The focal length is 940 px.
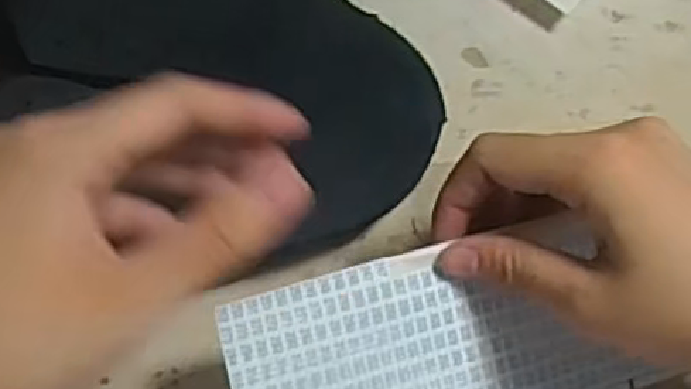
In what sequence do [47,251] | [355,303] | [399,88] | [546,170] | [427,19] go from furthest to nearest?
[427,19]
[399,88]
[355,303]
[546,170]
[47,251]

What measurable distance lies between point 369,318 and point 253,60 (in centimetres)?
13.8

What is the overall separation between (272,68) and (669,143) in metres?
0.178

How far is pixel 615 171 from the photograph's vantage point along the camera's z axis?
0.909 feet

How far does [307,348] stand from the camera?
0.313m

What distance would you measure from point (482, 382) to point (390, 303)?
0.043 meters

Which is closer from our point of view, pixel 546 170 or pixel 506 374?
pixel 546 170

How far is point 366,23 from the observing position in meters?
0.412

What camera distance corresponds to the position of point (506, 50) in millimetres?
430

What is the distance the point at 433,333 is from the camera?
0.323m

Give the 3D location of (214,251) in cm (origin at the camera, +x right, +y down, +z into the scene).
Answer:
(-3.4, 1.5, 25.3)

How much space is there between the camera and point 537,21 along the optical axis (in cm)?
43.8

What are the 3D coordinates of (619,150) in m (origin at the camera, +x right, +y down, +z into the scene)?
(0.084, -0.013, 0.281)

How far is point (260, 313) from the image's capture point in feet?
1.027

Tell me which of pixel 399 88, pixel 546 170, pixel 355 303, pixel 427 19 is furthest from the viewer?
pixel 427 19

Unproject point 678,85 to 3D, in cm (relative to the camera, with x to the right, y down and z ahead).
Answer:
(15.3, -4.9, 41.7)

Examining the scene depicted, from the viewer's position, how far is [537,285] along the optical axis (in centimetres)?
29.6

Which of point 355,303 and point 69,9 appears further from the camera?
point 69,9

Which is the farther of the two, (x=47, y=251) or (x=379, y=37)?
(x=379, y=37)

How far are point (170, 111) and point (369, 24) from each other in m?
0.160

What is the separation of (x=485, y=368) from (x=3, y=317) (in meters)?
0.162

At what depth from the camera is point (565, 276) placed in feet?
0.948
